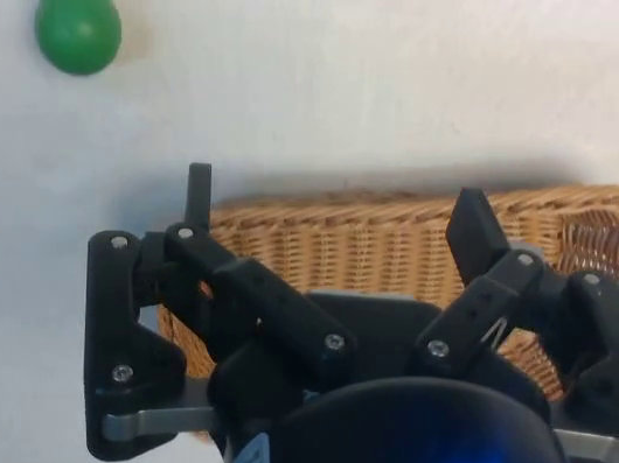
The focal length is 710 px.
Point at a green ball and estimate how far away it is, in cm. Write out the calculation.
Position in the image: (78, 33)
Endpoints: (36, 37), (122, 37)
Apparent size = 122 - 36 = 86 px
True size ≈ 4.1 cm
Depth = focal length · true size / apparent size = 710 · 4.1 / 86 = 33.8 cm
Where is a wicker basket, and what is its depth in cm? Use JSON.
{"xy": [374, 250], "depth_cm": 47.1}
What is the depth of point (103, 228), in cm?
46.1
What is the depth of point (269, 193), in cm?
45.1
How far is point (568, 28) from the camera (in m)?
0.394
